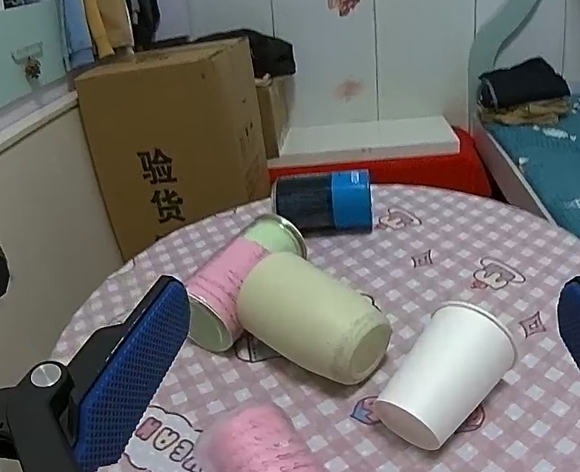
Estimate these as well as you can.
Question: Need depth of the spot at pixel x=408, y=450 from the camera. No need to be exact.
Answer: 28 centimetres from the camera.

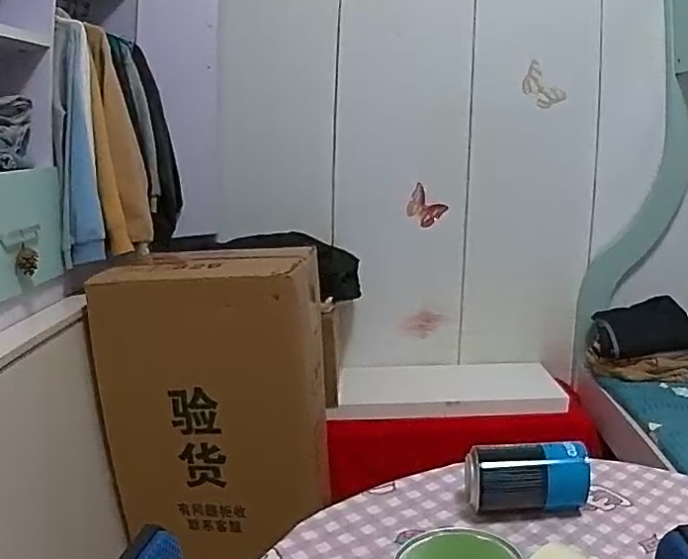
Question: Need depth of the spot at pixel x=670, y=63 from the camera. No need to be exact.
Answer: 166 centimetres from the camera.

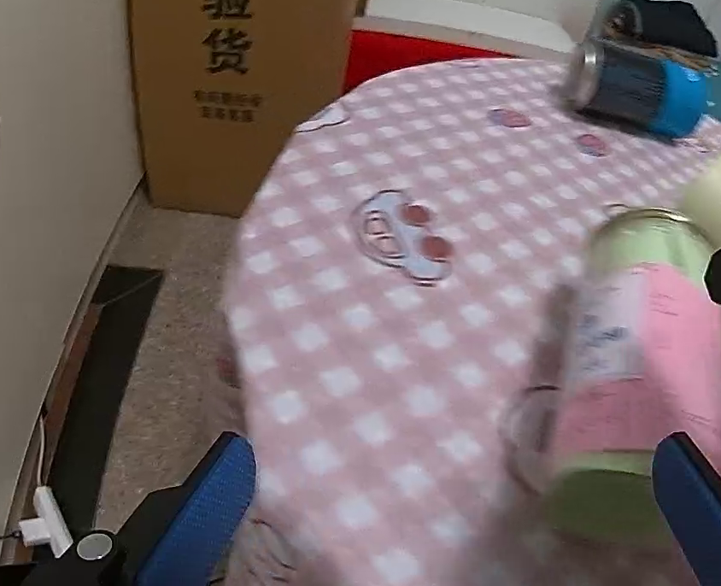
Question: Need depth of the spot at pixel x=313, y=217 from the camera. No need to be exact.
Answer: 27 centimetres from the camera.

